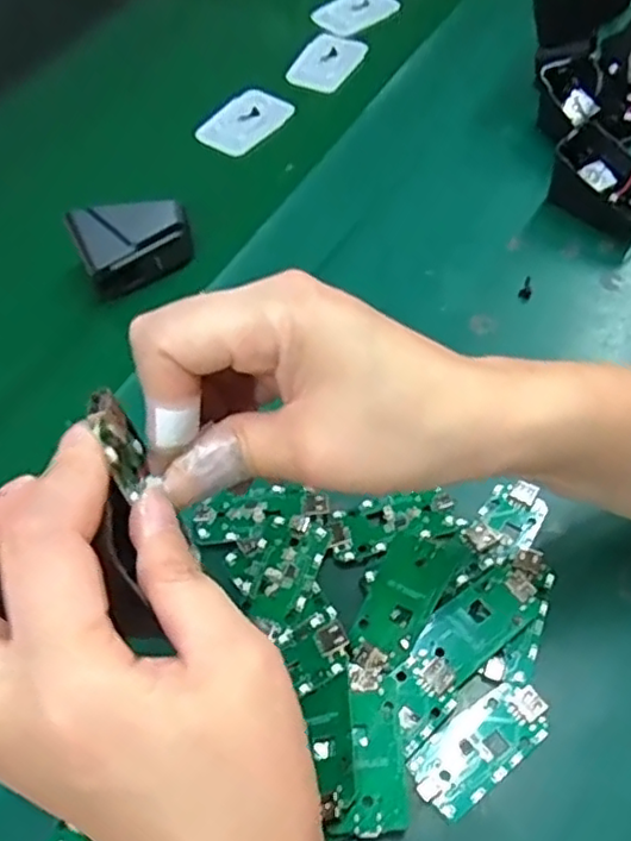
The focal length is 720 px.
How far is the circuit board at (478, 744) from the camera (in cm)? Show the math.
Edges: (421, 799), (537, 692)
Actual size ≈ 6.7 cm
Apparent size = sqrt((537 - 421)^2 + (799 - 692)^2) = 158 px
Distance from the camera = focal length * actual size / apparent size = 720 * 6.7 / 158 = 30.5 cm
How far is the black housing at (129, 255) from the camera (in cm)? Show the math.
Edges: (81, 259), (186, 215)
Actual size ≈ 6.7 cm
Apparent size = sqrt((186 - 81)^2 + (259 - 215)^2) = 114 px
Distance from the camera = focal length * actual size / apparent size = 720 * 6.7 / 114 = 42.3 cm
